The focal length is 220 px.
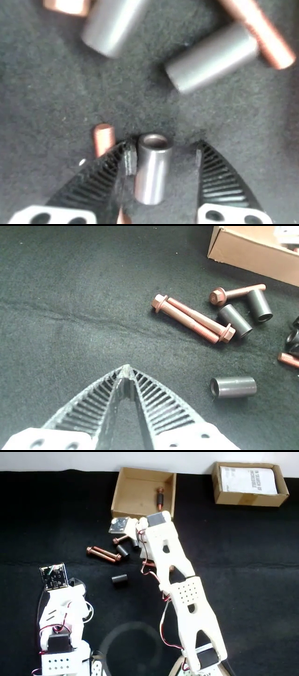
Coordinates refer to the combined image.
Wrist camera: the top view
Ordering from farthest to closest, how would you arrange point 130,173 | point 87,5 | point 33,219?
point 130,173 → point 87,5 → point 33,219

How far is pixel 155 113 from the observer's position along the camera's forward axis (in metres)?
0.136

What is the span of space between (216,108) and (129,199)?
8.7 centimetres

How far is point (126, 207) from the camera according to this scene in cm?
16.2

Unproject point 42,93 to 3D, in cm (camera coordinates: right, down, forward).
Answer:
(-5.9, -1.0, 12.3)

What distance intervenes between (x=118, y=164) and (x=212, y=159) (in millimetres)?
46

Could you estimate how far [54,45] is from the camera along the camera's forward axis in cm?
11.4

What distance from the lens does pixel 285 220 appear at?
0.591ft

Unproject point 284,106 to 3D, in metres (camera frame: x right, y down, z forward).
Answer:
(0.083, -0.003, 0.140)

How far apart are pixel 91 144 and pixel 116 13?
0.261 ft

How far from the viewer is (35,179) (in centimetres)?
14.4

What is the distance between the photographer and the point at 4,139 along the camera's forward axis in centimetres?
13.1

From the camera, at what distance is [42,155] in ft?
0.453

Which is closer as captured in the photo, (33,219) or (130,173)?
(33,219)

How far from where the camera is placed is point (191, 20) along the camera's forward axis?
0.118 metres

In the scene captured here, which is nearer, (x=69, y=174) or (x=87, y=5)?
(x=87, y=5)

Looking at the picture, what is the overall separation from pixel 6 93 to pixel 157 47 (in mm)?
86

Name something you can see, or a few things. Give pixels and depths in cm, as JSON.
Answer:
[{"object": "dark grey metal sleeve", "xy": [153, 173], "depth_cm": 12.2}]
